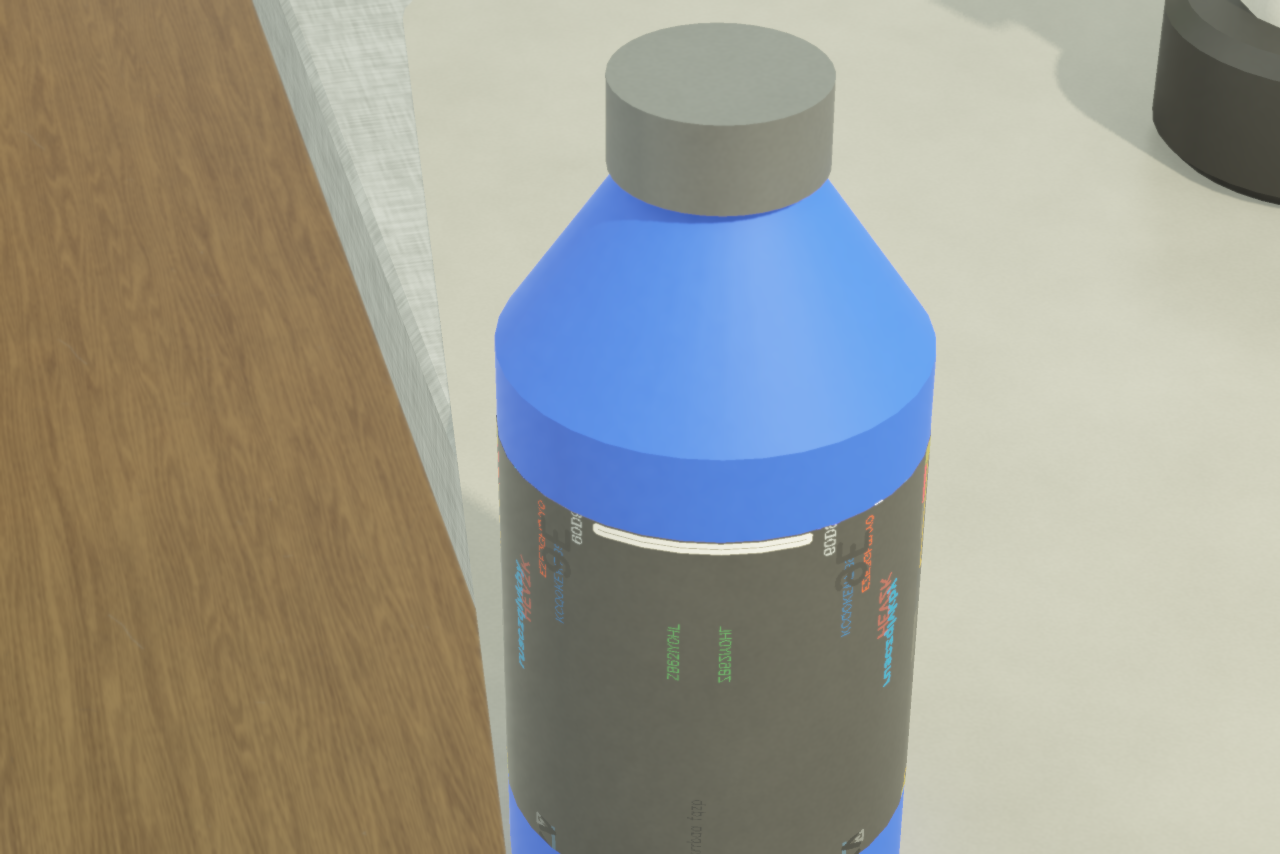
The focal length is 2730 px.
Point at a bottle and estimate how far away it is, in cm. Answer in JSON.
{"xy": [712, 478], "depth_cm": 35.3}
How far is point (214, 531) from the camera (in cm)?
207.5
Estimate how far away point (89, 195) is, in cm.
251.3
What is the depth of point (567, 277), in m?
0.363
